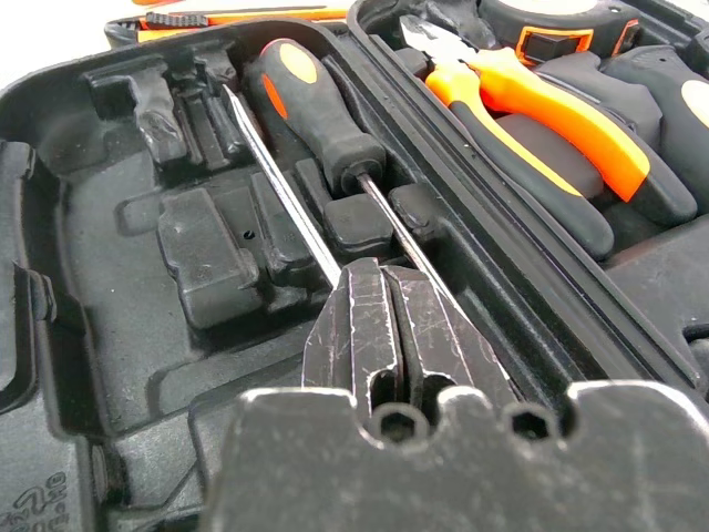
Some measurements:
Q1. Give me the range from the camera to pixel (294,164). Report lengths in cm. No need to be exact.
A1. 17 cm

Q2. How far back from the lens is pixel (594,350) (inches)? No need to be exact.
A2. 4 in

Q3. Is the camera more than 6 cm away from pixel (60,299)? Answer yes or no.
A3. yes

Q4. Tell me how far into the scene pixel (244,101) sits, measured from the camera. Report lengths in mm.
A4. 189 mm

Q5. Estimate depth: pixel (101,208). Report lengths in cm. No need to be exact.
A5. 16 cm

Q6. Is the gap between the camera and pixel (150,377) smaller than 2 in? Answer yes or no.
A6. no

